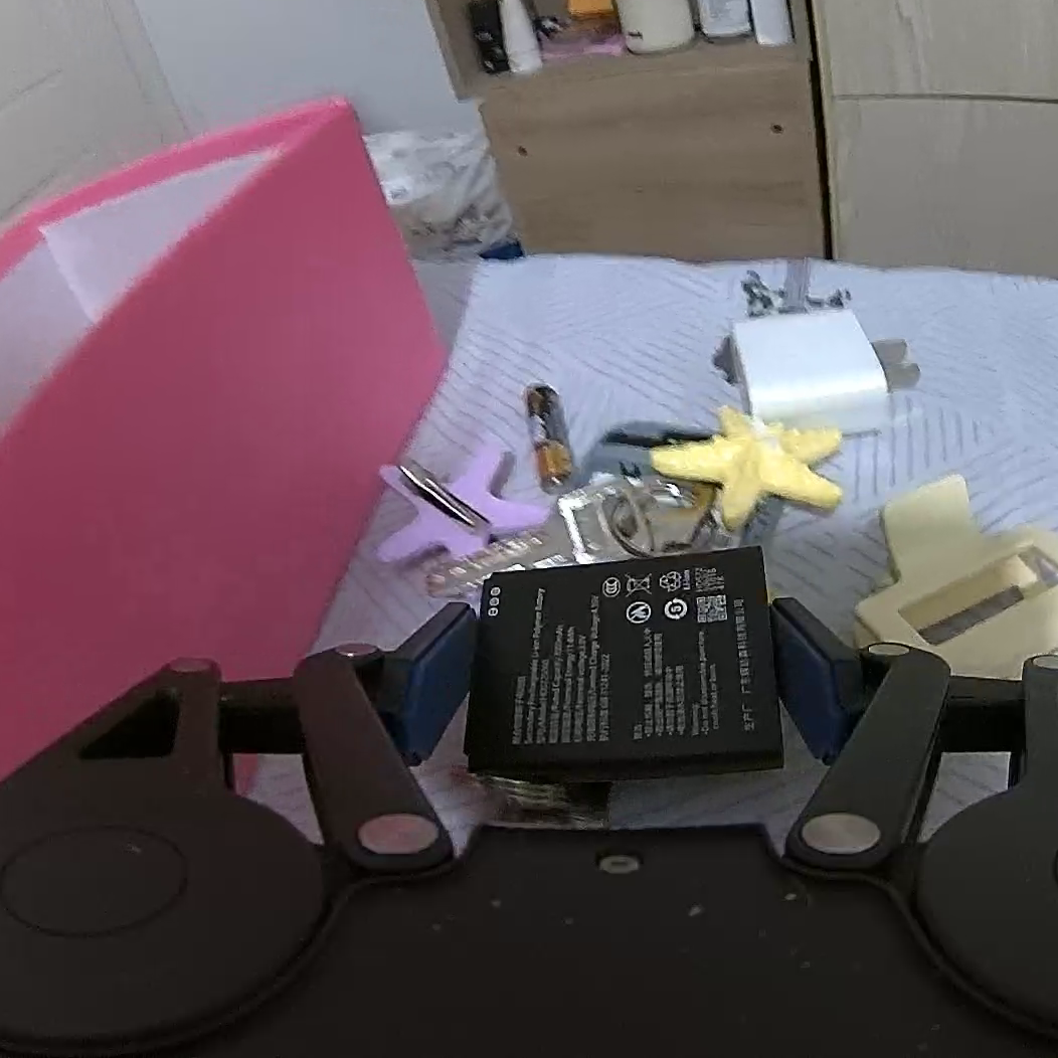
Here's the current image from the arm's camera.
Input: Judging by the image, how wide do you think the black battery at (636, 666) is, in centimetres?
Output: 5.0 centimetres
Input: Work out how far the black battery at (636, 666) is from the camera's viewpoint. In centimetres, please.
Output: 11.9 centimetres
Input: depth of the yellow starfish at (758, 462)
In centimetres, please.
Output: 18.4 centimetres
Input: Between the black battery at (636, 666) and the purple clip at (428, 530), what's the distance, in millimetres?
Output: 113 millimetres
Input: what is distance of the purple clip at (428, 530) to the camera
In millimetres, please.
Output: 215 millimetres
